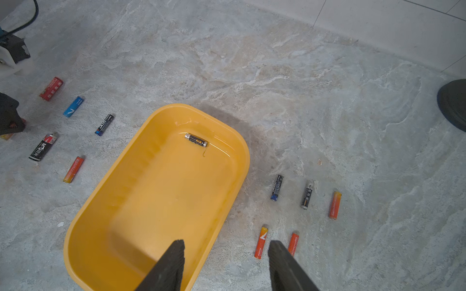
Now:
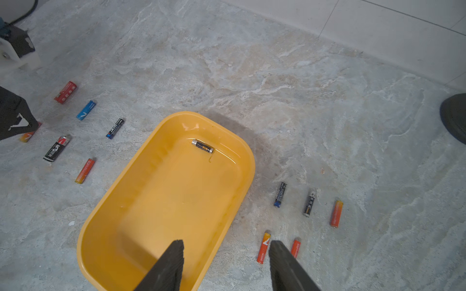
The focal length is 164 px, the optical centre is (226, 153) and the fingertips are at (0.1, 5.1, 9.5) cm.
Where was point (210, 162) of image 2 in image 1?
[204, 156]
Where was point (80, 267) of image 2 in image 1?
[68, 269]
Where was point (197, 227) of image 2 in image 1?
[193, 224]
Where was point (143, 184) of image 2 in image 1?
[134, 181]
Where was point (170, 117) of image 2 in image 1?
[160, 110]
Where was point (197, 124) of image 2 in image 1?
[190, 117]
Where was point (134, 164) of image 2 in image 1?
[123, 160]
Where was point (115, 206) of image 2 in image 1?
[104, 205]
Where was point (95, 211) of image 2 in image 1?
[82, 210]
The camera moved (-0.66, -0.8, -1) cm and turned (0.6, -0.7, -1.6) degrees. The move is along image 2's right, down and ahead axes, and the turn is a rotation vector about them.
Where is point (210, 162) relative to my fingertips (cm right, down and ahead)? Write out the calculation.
In image 1: (204, 156)
Lens distortion: small
With the camera's turn undone = (204, 156) rotated by (-0.6, 0.7, 1.6) degrees = (206, 157)
Parallax in y = 157 - 162 = -5 px, too small to triangulate
Estimated depth ≈ 31.0 cm
Right of the camera = (x - centre x) × depth / focal length = (210 - 226) × 31.0 / 164 = -3.0 cm
Down from the camera = (y - centre y) × depth / focal length = (162 - 153) × 31.0 / 164 = 1.7 cm
Offset = (right, down, depth) - fingertips = (-3.0, 1.7, 31.0) - (0.1, 5.1, 9.5) = (-3.1, -3.4, 21.5) cm
Between the fingers? no
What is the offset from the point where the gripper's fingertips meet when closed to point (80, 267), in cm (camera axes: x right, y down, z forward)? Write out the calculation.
In image 1: (68, 269)
Lens distortion: small, but non-square pixels can throw off triangulation
Estimated depth ≈ 20.3 cm
Right of the camera ≈ -18.1 cm
Down from the camera ≈ 13.2 cm
Offset = (right, down, depth) - fingertips = (-18.1, 13.2, 20.3) - (0.1, 5.1, 9.5) = (-18.2, 8.1, 10.8) cm
Between the fingers? no
